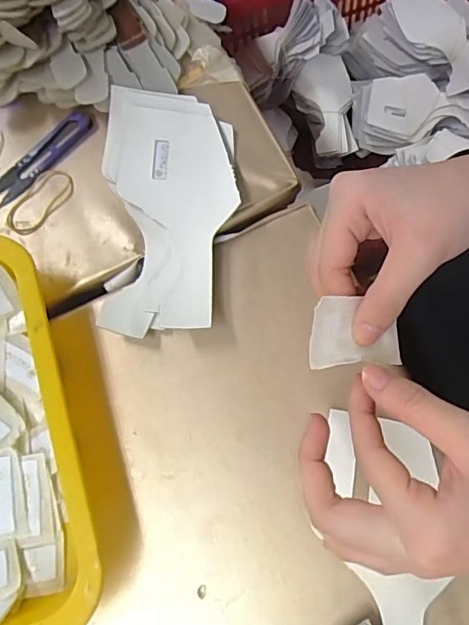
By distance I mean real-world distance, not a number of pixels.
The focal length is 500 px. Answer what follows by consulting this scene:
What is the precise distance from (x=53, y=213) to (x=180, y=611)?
0.973 feet

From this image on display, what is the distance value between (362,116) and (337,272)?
55.1 cm

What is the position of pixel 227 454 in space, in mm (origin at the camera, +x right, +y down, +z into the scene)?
(-3, 96, 359)

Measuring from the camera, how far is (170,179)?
39.7 centimetres

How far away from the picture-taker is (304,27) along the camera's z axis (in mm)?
659

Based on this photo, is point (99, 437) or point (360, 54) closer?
point (99, 437)

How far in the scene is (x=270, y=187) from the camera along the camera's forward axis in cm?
39.6

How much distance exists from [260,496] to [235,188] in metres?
0.22

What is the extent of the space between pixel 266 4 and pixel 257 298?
530 millimetres

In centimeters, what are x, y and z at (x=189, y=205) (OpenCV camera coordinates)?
(-3.4, -8.5, 38.9)

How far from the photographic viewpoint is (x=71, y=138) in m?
0.42

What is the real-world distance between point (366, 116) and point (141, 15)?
39.5cm

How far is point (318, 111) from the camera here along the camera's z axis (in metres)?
0.74

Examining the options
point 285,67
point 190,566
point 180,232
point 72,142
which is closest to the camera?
point 190,566

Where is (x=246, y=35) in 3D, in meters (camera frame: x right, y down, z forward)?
(0.019, -0.423, 0.724)

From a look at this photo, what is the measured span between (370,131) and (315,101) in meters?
0.10

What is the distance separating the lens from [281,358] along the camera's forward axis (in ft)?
1.21

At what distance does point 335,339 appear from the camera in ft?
0.79

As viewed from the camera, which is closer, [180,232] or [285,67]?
[180,232]

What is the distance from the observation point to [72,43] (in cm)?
39.7

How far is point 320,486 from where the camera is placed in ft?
0.78

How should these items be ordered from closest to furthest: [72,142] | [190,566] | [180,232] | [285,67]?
[190,566] < [180,232] < [72,142] < [285,67]
